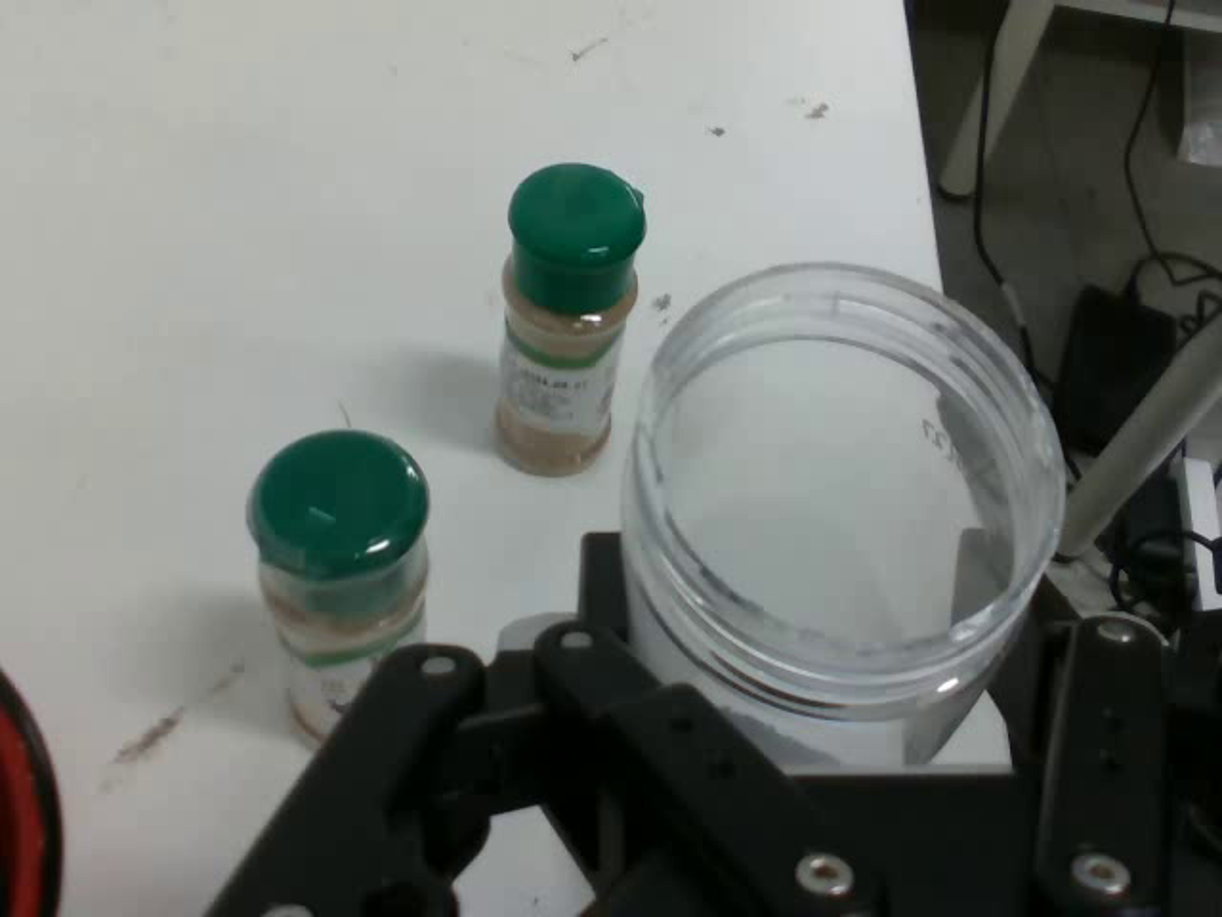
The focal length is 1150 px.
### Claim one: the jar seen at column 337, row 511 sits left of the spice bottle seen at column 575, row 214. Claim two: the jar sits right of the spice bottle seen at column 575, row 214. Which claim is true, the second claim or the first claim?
The first claim.

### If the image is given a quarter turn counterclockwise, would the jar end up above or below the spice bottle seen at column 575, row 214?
Below.

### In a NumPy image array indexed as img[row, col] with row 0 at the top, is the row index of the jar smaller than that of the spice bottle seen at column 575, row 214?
No.

